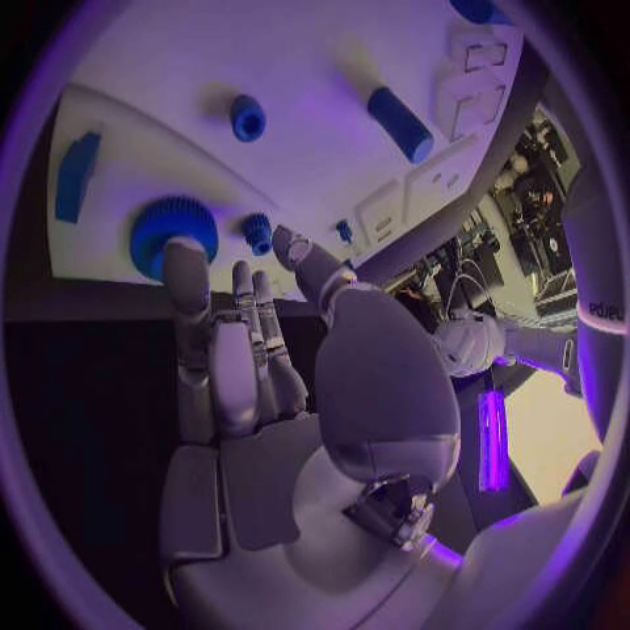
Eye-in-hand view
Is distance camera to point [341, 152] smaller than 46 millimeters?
No

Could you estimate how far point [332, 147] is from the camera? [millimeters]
95 millimeters

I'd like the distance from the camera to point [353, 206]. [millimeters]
168 millimeters

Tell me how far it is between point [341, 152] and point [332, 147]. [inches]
0.4 inches

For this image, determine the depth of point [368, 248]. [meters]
0.282 meters

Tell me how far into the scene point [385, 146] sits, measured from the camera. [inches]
4.3 inches

